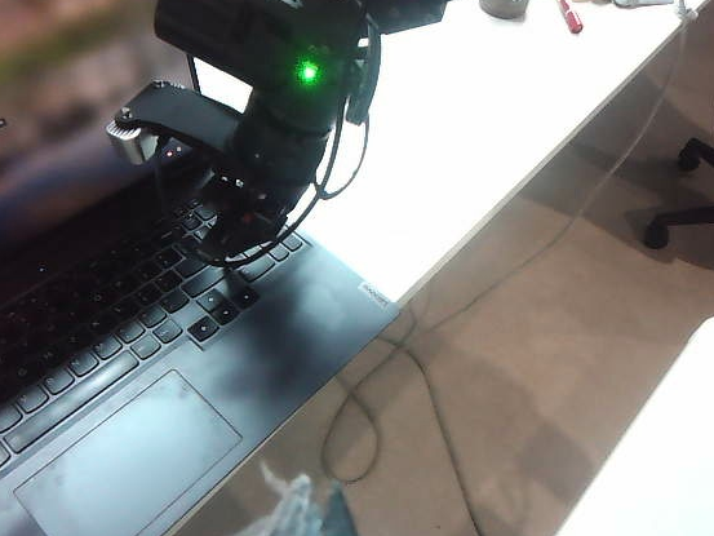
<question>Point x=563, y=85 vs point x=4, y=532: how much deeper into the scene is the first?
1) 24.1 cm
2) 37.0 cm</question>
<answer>2</answer>
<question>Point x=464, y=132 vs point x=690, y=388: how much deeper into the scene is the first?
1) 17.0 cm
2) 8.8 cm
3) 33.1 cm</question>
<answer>1</answer>
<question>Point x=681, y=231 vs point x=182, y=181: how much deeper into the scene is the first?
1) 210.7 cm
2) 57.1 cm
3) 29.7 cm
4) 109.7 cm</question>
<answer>4</answer>
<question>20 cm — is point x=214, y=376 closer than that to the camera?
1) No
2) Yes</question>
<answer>1</answer>
